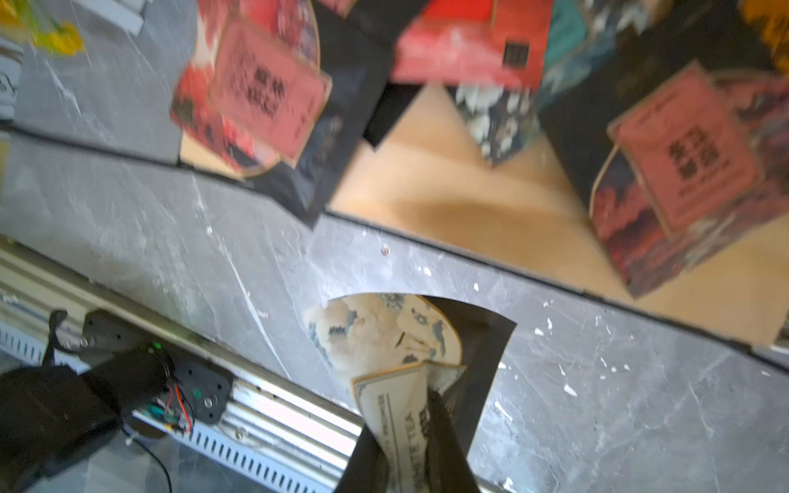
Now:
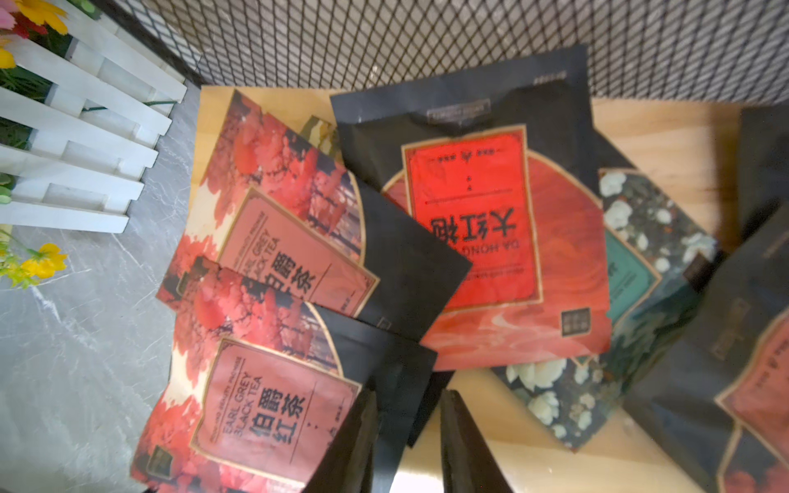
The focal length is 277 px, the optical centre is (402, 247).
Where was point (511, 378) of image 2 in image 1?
[458, 100]
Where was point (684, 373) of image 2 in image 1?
[588, 109]
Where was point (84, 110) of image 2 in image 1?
out of view
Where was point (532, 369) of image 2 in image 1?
[476, 93]
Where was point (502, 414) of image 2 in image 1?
[446, 136]
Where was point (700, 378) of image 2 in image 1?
[599, 115]
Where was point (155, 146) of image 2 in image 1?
out of view
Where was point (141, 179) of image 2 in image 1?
out of view
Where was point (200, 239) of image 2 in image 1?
out of view
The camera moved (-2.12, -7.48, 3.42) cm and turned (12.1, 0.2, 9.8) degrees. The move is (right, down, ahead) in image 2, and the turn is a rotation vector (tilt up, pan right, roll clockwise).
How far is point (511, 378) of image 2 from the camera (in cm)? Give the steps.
Match in image 1: (458, 100)
Lens distortion: small, but non-square pixels can throw off triangulation
Depth ≈ 9.0 cm
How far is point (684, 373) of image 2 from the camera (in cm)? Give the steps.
Match in image 1: (588, 109)
Lens distortion: small, but non-square pixels can throw off triangulation
Depth ≈ 8.4 cm
